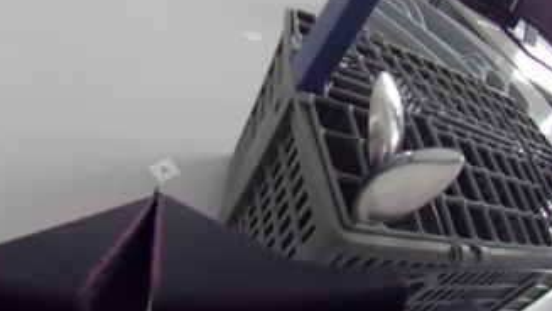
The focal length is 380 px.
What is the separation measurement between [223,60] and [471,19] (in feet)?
3.827

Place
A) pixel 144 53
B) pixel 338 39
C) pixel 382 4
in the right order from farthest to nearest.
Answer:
pixel 382 4 → pixel 144 53 → pixel 338 39

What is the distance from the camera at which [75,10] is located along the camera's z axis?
0.332 meters

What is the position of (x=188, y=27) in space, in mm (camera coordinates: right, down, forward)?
(-91, -136, 385)

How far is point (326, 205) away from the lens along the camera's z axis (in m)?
0.123

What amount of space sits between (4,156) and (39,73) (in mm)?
92

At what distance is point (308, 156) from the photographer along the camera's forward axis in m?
0.140

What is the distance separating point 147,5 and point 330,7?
1.032 ft

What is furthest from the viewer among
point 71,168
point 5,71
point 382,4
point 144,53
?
point 382,4

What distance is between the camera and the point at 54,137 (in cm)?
22.5

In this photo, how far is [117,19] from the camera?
13.68 inches

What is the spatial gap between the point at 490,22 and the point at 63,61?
1517 mm

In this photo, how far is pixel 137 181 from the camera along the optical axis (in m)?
0.232

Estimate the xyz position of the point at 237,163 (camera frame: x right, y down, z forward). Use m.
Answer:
(-0.025, 0.005, 0.250)

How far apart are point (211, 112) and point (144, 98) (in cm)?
5.6

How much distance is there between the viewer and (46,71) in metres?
0.260

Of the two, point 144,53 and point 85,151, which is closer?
point 85,151

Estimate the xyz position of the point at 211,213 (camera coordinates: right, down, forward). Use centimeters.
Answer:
(-4.0, 3.7, 24.0)

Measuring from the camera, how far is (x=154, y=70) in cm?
31.5

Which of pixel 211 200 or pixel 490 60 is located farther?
pixel 490 60

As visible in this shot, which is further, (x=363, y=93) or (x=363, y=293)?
(x=363, y=93)

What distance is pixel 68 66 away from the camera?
275 mm

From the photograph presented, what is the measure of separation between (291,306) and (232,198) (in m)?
0.179
